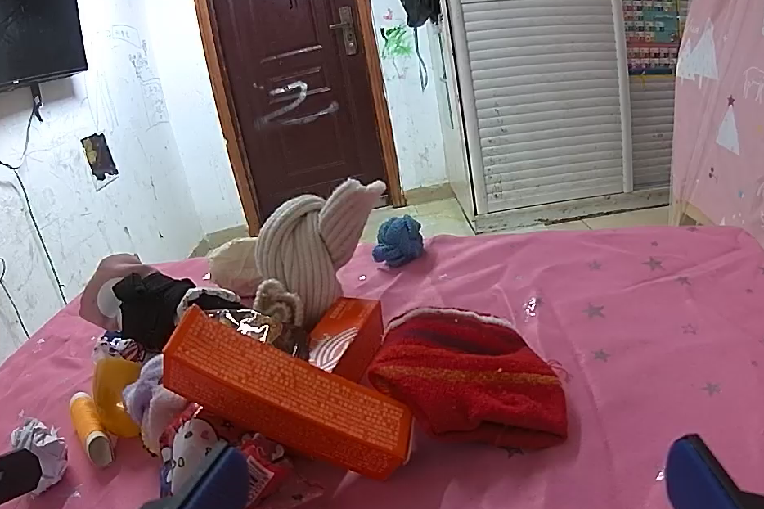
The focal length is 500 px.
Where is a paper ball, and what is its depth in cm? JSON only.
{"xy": [40, 448], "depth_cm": 16.4}
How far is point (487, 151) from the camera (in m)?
2.118
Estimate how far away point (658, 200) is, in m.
2.315
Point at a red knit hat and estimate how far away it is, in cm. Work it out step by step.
Position in the image: (477, 379)
Edges: (371, 362), (563, 388)
Size in the image = sqrt((563 - 371)^2 + (388 - 362)^2) = 194 px
Actual size ≈ 7.6 cm
Depth = focal length * actual size / size in the image = 500 * 7.6 / 194 = 19.6 cm
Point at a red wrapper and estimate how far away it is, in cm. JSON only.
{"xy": [267, 475], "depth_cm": 15.3}
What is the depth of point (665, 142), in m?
2.238
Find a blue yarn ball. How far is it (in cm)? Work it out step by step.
Position in the image: (400, 237)
Edges: (392, 217), (400, 266)
Size in the image = sqrt((400 - 392)^2 + (266 - 217)^2) = 50 px
Actual size ≈ 3.4 cm
Depth = focal length * actual size / size in the image = 500 * 3.4 / 50 = 34.0 cm
